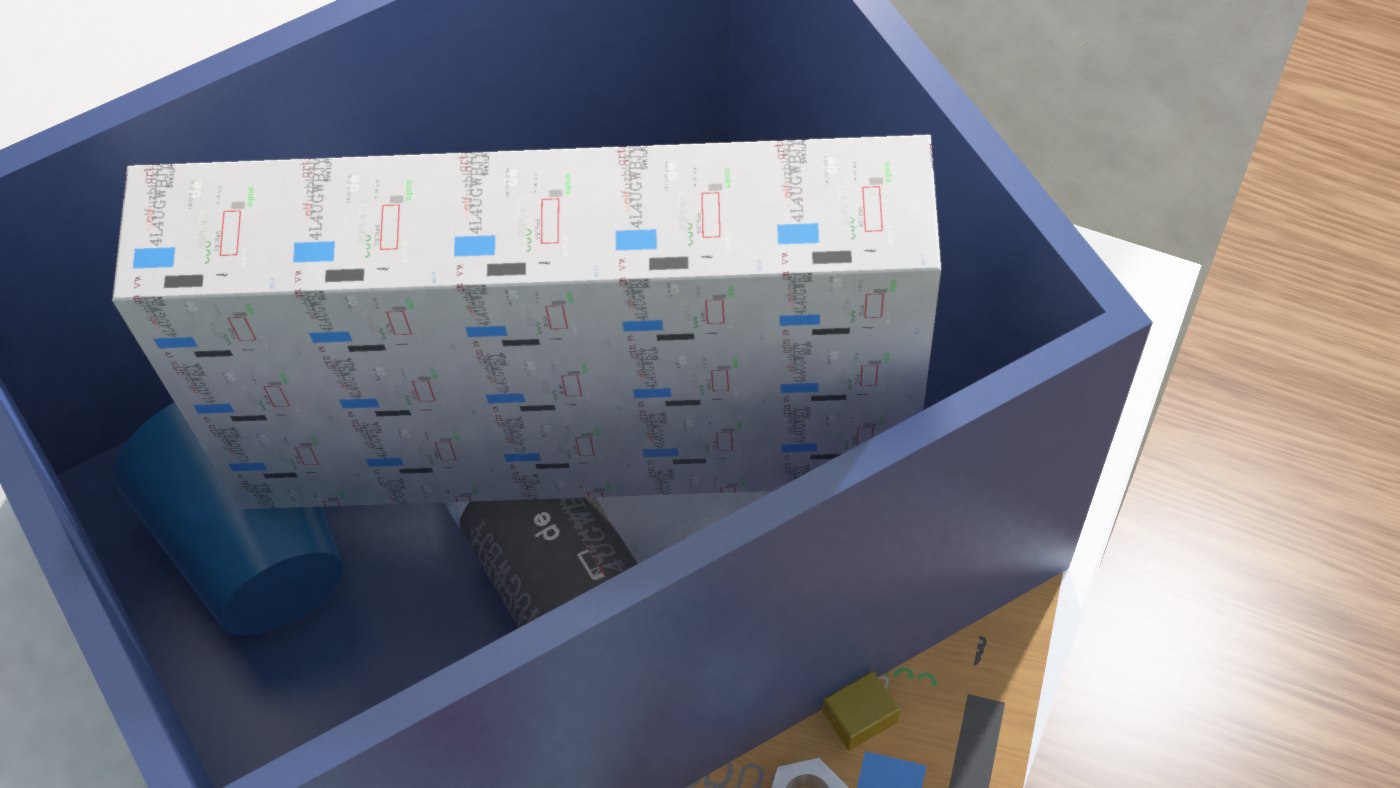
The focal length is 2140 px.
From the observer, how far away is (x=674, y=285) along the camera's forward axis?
2.472 feet

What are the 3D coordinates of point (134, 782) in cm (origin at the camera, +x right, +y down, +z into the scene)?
(-25.1, 17.2, 95.2)

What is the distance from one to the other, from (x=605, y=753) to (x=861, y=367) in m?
0.19

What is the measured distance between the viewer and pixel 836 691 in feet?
3.13

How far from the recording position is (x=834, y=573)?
2.748ft

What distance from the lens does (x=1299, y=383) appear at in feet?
6.47

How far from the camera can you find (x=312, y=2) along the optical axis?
3.841 feet

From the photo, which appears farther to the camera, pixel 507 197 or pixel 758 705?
pixel 758 705

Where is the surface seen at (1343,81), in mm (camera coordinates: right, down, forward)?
(644, -313, 2145)

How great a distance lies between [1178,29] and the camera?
50.51 inches

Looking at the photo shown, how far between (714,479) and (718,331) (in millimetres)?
138

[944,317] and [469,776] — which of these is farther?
[944,317]

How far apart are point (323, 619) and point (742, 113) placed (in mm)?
324

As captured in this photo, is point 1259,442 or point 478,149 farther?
point 1259,442

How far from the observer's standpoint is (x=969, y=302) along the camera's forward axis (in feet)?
3.04

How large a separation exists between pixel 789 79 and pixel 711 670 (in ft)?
0.97

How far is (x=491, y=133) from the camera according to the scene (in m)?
1.00
